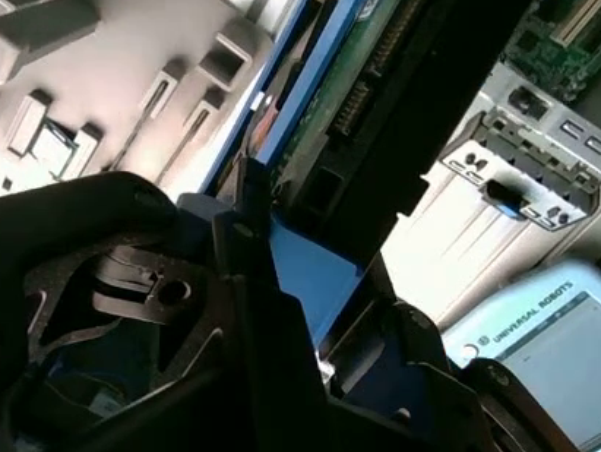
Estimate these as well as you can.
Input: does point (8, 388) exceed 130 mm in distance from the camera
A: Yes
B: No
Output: B
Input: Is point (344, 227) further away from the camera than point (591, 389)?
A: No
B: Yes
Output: A
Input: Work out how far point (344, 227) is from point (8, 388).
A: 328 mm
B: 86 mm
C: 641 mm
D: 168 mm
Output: B
